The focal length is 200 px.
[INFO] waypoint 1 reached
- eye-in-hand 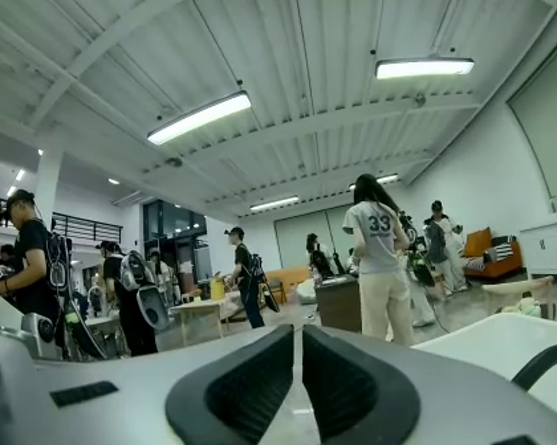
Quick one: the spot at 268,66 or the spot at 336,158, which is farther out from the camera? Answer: spot at 336,158
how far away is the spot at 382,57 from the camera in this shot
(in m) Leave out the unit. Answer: 1.65
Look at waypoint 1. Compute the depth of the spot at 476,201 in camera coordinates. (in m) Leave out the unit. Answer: 2.81
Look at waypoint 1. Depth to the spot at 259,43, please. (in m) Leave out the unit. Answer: 1.48
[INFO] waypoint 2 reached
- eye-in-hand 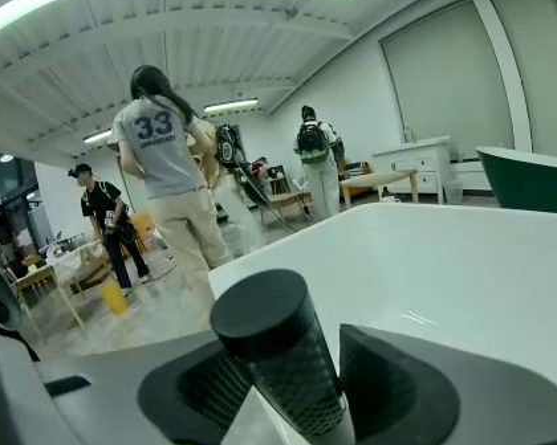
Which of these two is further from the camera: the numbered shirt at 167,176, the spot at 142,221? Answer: spot at 142,221
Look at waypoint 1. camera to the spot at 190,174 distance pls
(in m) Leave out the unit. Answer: 3.48
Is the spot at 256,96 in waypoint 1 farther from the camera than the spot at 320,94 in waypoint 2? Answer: nope
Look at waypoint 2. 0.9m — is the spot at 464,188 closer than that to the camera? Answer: nope
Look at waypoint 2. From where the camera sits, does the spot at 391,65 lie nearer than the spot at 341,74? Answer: yep
